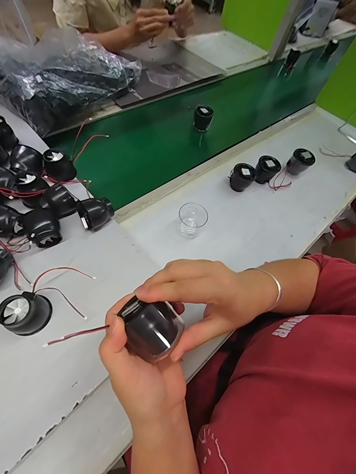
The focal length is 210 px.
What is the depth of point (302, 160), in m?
0.547
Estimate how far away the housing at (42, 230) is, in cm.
36.2
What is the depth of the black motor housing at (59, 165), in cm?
43.7
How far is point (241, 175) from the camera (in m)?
0.497
